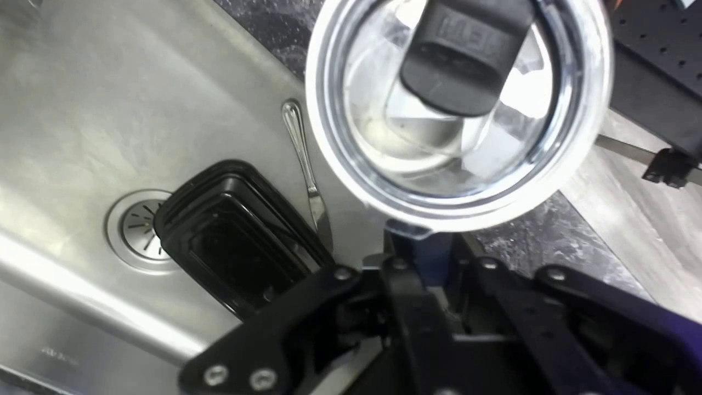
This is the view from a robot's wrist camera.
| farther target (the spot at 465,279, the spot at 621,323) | The spot at 465,279. |
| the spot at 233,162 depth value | 46 cm. |
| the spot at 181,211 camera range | 46 cm. |
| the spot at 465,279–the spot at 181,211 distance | 41 cm. |
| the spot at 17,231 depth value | 47 cm. |
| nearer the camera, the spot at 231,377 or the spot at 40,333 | The spot at 231,377. |
